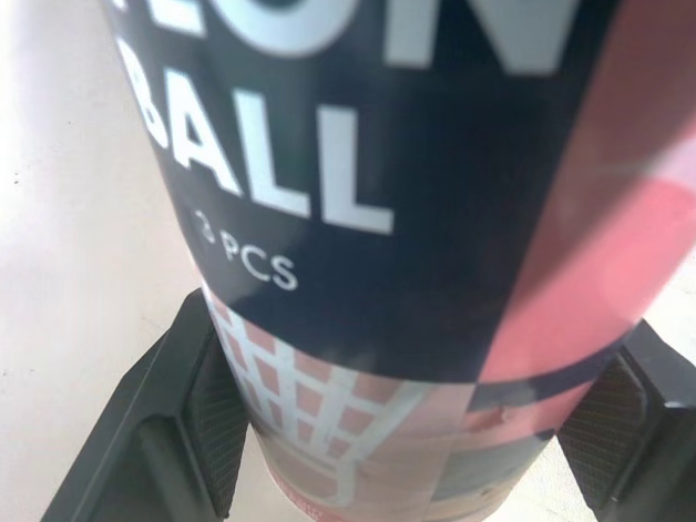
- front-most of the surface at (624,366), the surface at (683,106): The surface at (683,106).
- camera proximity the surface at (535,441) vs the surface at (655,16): The surface at (655,16).
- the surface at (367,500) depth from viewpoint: 2.5 inches.
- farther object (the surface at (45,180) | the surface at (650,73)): The surface at (45,180).
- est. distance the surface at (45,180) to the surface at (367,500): 4.8 inches.
